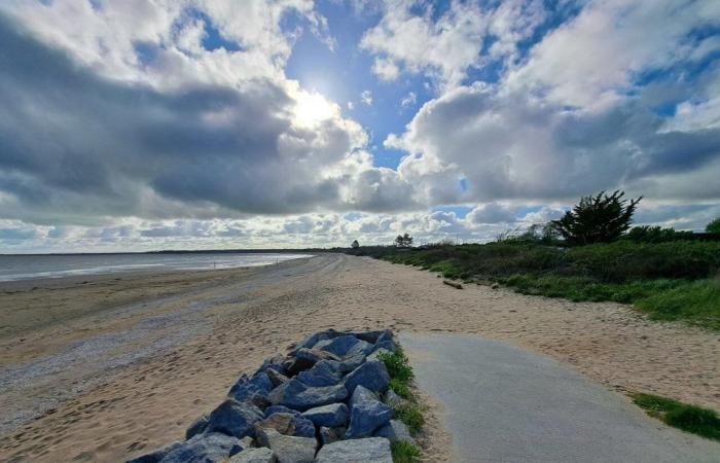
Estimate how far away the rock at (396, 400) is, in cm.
471.1
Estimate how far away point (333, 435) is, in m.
3.996
